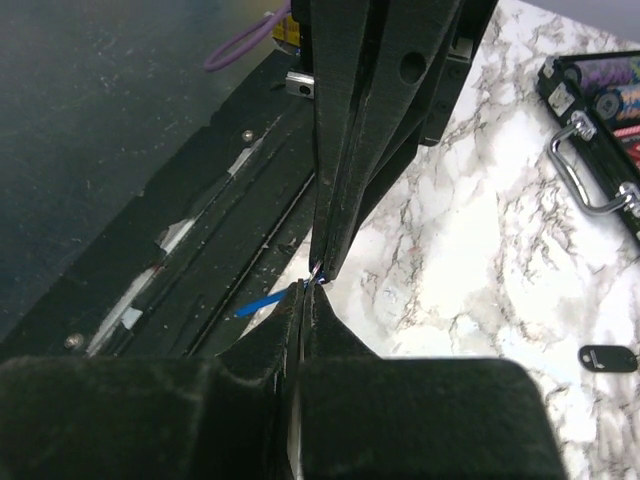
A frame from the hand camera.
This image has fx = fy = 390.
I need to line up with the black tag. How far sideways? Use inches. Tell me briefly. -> From here, 9 in right.
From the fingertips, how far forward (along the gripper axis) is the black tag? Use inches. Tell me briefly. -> About 2 in along the axis.
